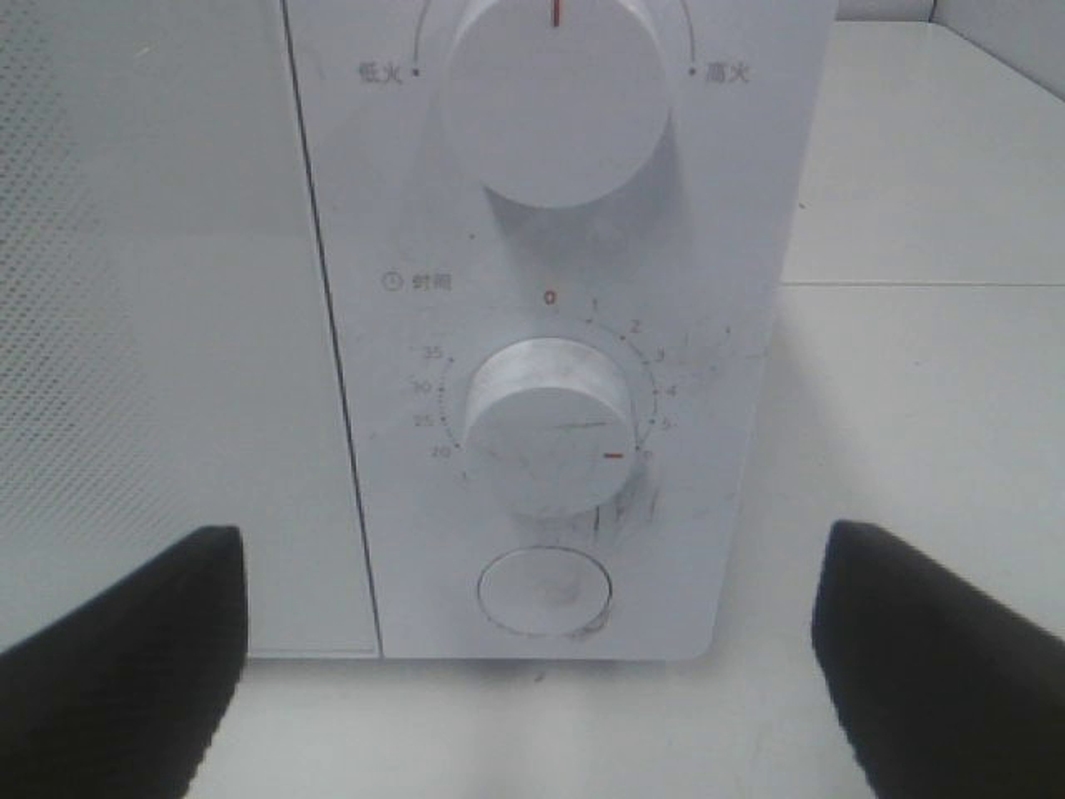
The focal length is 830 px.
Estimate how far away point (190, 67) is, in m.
0.149
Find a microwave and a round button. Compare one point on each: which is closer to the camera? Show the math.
Microwave: pixel (390, 287), depth ~ 17.3 cm
Round button: pixel (544, 590), depth ~ 22.4 cm
Comparison: 17.3 < 22.4
Closer to the camera: microwave
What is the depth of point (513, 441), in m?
0.175
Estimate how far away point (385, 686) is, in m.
0.253
